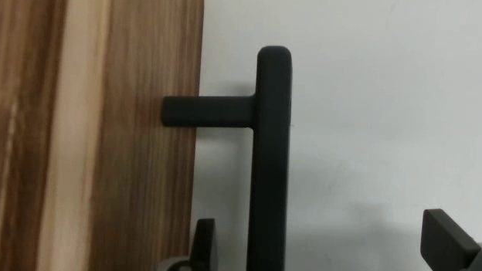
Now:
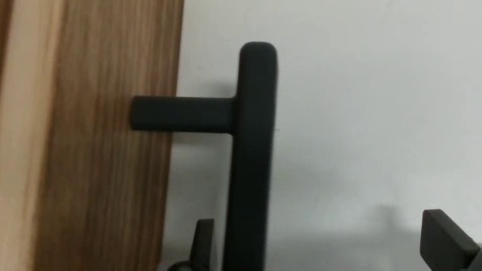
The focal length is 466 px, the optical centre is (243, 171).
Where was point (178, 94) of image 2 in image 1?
[200, 93]
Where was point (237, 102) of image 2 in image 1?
[256, 100]
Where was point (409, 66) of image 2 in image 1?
[412, 62]
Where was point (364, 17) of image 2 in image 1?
[371, 19]
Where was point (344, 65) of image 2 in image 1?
[353, 63]
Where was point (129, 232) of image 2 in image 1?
[163, 217]
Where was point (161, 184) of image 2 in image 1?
[188, 176]
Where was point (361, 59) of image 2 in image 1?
[368, 58]
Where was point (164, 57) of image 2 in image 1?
[189, 61]
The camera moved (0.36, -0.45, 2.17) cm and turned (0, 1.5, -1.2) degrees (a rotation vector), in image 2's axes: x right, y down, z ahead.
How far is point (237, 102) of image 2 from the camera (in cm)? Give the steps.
Match in image 1: (256, 100)
Lens distortion: small
With the camera's turn undone = (256, 100) rotated by (0, -1.5, 1.2) degrees = (245, 100)
Shift in x = 245 - 237 = 8 px, too small to triangulate
Depth ~ 16.9 cm
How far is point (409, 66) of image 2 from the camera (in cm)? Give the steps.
Match in image 1: (412, 62)
Lens distortion: small
With the camera's turn undone = (412, 62) rotated by (0, -1.5, 1.2) degrees = (401, 66)
Shift in x = 401 - 409 = -8 px, too small to triangulate
Depth ~ 22.2 cm
